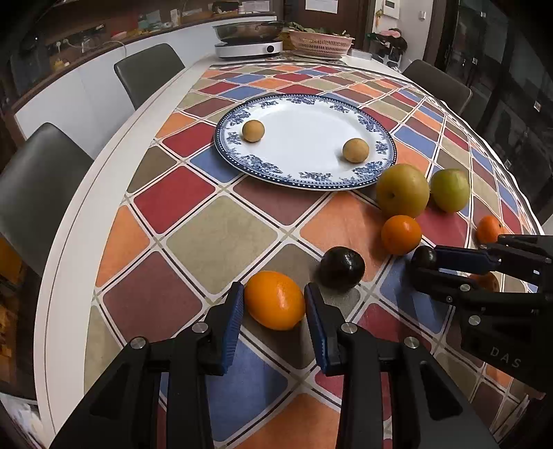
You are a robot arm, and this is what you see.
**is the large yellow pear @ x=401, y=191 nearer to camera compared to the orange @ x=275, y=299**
No.

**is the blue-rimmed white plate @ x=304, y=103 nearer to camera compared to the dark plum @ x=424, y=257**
No.

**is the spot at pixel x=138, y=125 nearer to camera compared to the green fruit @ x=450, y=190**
No.

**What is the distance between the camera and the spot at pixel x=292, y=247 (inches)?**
Its depth is about 6.1 inches.

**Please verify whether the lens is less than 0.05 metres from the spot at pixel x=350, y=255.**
No.

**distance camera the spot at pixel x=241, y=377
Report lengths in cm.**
10.8 centimetres or so.

